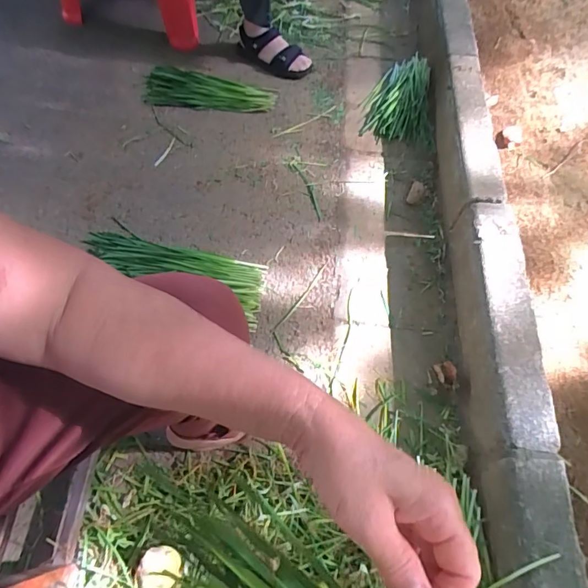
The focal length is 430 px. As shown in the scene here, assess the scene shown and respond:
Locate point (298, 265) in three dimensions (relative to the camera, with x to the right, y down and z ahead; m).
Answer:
(0.010, -0.062, 0.952)

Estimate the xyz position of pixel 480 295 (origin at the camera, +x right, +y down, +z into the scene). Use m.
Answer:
(0.354, 0.004, 0.822)

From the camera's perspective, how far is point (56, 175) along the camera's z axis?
1.053 metres

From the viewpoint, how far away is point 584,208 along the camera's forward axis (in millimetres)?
1063

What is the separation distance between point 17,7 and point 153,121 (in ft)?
2.639

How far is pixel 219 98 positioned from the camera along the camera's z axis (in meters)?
1.177

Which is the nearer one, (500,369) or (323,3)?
(500,369)

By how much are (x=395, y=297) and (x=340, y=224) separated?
218mm

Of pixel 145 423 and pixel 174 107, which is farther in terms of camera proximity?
pixel 174 107

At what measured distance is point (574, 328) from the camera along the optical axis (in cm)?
91.2

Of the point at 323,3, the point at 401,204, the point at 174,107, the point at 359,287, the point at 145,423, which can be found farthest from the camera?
the point at 323,3

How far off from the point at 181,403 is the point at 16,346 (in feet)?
0.388

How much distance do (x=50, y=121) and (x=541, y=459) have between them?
128.4 cm

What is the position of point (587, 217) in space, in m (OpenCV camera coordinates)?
(0.712, -0.186, 1.054)

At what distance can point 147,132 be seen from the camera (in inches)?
44.40

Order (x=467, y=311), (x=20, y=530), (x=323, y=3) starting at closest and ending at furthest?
(x=20, y=530) → (x=467, y=311) → (x=323, y=3)

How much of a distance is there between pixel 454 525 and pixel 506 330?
0.604 metres

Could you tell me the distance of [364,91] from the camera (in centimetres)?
126.3

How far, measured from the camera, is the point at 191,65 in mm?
1286

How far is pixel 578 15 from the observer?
1461 mm

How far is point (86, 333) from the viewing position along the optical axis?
0.960ft

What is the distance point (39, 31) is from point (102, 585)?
1.590m

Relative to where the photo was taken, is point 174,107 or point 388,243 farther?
point 174,107
